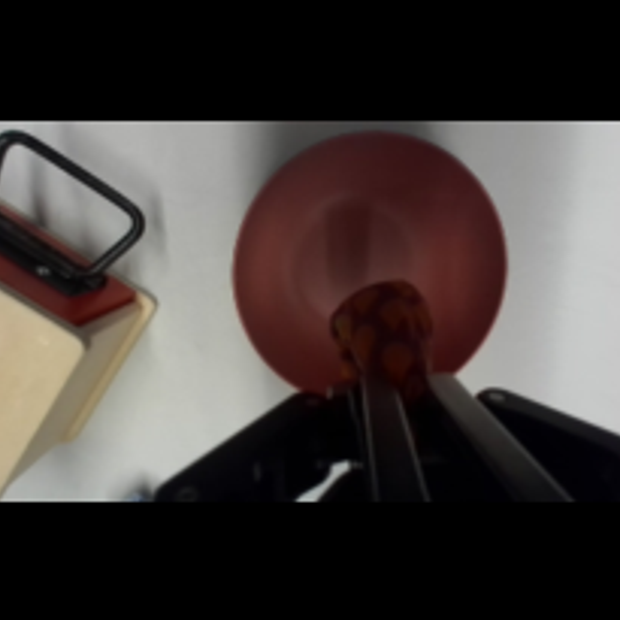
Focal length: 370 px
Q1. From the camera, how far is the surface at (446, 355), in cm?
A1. About 25.8 cm from the camera.

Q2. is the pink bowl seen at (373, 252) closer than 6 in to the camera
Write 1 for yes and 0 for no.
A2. 0

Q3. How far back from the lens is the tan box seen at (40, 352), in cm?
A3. It's 19.3 cm away.

